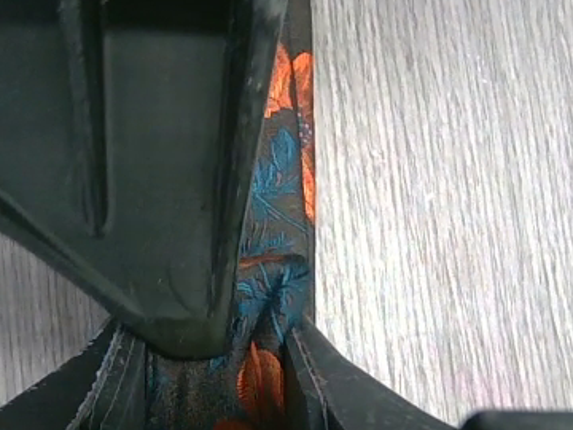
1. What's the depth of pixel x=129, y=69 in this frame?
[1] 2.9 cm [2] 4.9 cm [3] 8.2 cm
[3] 8.2 cm
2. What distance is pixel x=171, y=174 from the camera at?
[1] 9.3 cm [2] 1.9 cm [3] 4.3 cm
[1] 9.3 cm
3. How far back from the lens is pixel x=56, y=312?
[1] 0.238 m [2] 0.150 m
[2] 0.150 m
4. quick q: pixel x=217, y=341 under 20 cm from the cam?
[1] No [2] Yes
[2] Yes
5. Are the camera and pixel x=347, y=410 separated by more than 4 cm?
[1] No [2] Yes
[2] Yes
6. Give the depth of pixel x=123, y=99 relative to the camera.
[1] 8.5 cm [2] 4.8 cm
[1] 8.5 cm
